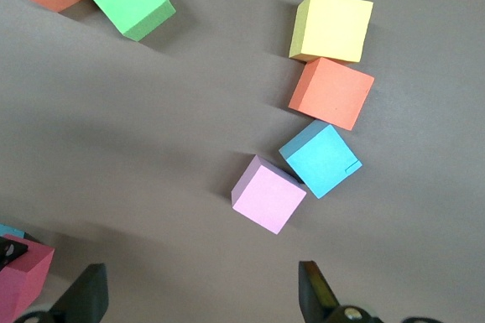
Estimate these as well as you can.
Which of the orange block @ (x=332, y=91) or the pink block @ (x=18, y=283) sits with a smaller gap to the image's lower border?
the pink block
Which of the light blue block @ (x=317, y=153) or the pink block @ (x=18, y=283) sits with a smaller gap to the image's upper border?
the light blue block
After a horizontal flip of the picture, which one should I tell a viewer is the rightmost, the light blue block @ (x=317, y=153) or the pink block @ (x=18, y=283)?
the pink block
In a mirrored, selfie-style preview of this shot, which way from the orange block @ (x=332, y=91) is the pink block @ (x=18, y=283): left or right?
right
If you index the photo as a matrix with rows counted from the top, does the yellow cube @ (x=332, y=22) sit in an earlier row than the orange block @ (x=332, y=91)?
yes
